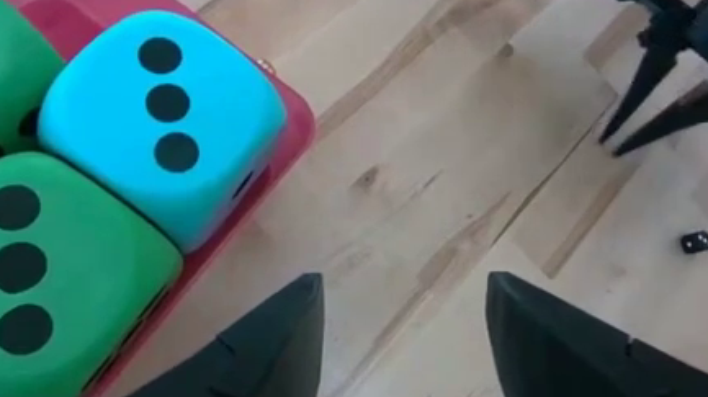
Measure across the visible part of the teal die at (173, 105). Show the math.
True span ≈ 7.9 cm
Edges: (111, 190), (223, 39)
Span in pixels = √((223 − 111)² + (190 − 39)²) = 188 px
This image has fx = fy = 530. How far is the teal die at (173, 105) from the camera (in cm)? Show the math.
Distance = focal length × true span ÷ span in pixels = 530 × 7.9 ÷ 188 = 22.3 cm
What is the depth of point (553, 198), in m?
0.353
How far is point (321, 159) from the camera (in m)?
0.315
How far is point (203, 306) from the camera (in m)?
0.274
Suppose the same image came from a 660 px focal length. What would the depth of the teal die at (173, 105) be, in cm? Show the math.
Distance = focal length × true span ÷ span in pixels = 660 × 7.9 ÷ 188 = 27.7 cm
